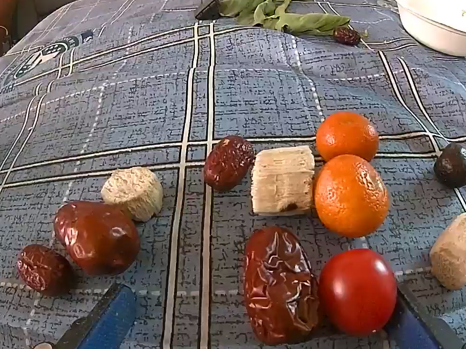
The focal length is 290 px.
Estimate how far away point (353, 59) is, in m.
0.204
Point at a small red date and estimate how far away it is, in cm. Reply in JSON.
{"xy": [45, 270], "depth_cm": 9.7}
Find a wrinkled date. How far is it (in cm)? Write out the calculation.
Pixel: (280, 283)
Opposite edges: (244, 290), (315, 279)
Size in pixels = sqrt((315 - 244)^2 + (290 - 279)^2) = 72 px
Actual size ≈ 2.4 cm
Depth = focal length * actual size / size in pixels = 290 * 2.4 / 72 = 9.7 cm
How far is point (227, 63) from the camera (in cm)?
21.3
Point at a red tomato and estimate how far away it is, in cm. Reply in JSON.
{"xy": [357, 283], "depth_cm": 8.8}
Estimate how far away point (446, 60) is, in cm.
24.4
